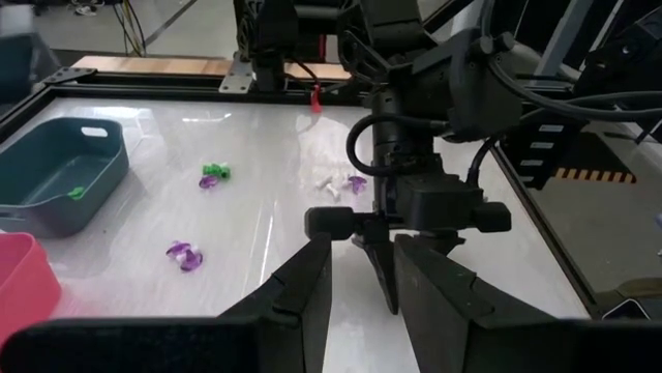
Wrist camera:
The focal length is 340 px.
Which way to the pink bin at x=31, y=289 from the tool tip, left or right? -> Left for the pink bin at x=31, y=289.
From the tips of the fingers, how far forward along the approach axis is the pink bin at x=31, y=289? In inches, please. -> 5.1 in more.
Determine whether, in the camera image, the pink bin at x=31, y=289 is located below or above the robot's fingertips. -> The pink bin at x=31, y=289 appears below the robot's fingertips in the camera image.
